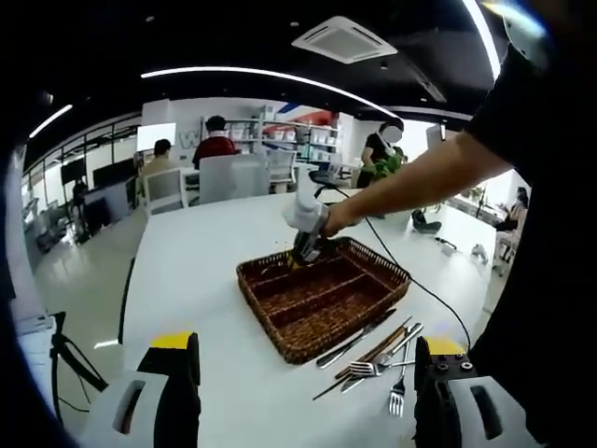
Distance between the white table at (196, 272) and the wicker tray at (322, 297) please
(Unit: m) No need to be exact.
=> Around 0.33 m.
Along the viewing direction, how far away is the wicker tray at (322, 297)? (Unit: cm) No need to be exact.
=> Around 38 cm.
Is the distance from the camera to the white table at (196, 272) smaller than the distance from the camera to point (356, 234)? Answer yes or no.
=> Yes.
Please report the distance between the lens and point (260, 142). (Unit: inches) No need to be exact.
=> Around 189 in.
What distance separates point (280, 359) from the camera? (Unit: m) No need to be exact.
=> Around 0.28 m.
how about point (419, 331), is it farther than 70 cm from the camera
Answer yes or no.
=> No.
